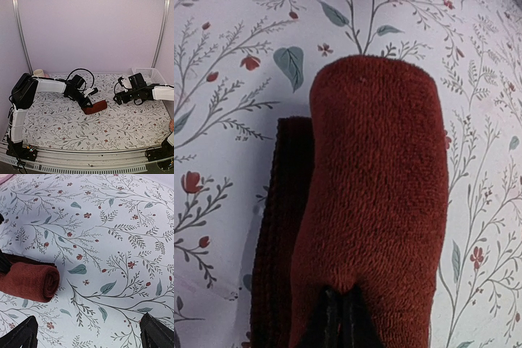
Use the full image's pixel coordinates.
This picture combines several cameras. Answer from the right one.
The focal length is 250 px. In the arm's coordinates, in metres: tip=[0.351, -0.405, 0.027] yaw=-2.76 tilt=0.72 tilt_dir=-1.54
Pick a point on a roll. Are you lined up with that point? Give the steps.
Roll: pixel (378, 195)
Where the gripper would land if it went straight down: (325, 281)
Gap right in the picture ~ 0.006 m
Gap up in the picture ~ 0.040 m
Picture right, in the arm's axes = (cos(yaw), sin(yaw)) = (cos(-2.76), sin(-2.76)) = (-0.928, -0.372)
Picture up, in the arm's axes = (-sin(yaw), cos(yaw)) = (0.372, -0.928)
Move = gap right * picture right + gap up * picture up = 0.006 * (-0.928, -0.372) + 0.040 * (0.372, -0.928) = (0.009, -0.039) m
New position = tip + move = (0.351, -0.405) + (0.009, -0.039) = (0.360, -0.444) m
Distance to move = sqrt(0.009**2 + (-0.039)**2) = 0.040 m
Lined up (within 0.02 m)? 0.040 >= 0.02, so no
